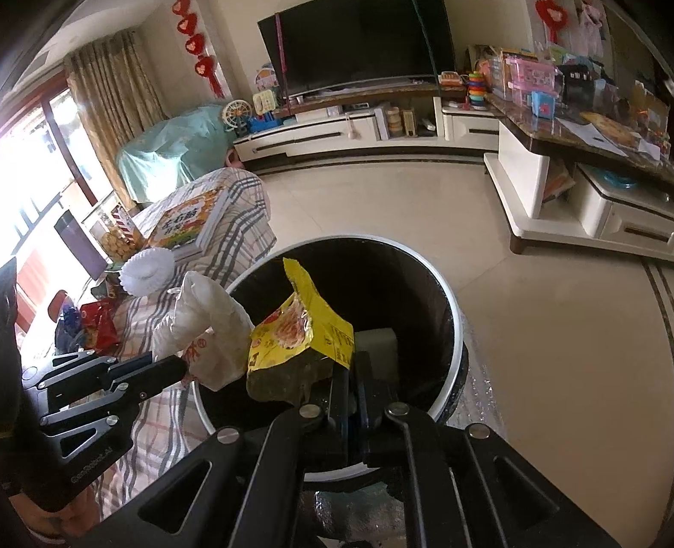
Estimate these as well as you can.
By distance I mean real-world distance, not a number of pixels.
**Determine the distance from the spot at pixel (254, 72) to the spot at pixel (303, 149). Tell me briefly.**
Just about 89.5 centimeters.

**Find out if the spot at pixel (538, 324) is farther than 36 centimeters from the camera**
yep

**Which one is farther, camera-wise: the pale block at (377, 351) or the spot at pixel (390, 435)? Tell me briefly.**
The pale block at (377, 351) lies farther out.

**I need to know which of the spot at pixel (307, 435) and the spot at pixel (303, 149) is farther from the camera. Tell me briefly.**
Probably the spot at pixel (303, 149).

